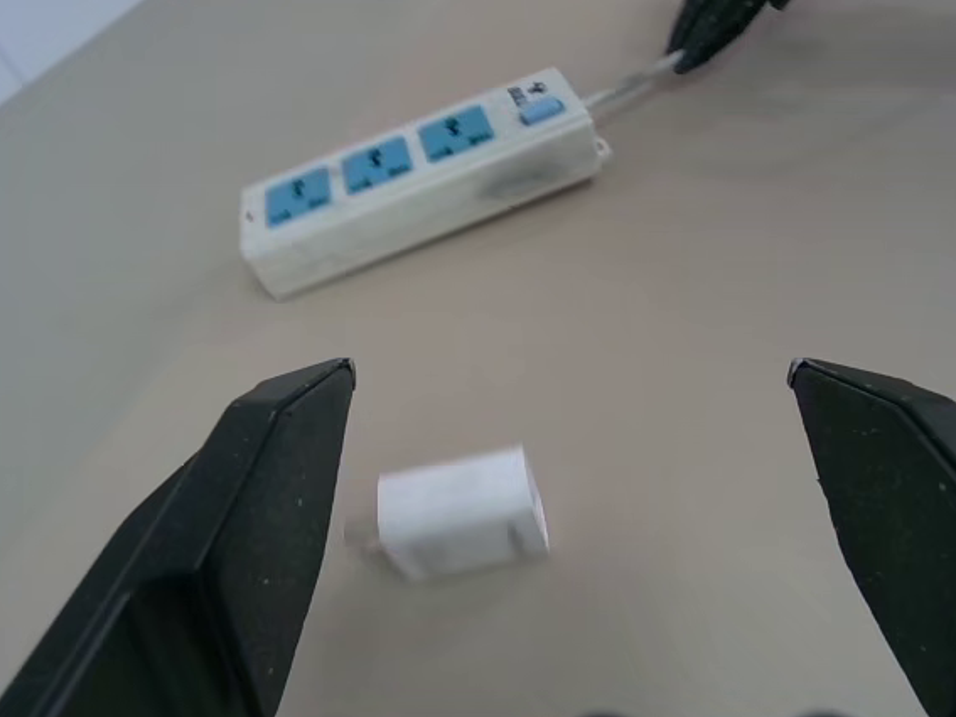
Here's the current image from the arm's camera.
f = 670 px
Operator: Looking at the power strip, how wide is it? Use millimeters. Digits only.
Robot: 56
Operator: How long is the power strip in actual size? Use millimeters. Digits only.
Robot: 165
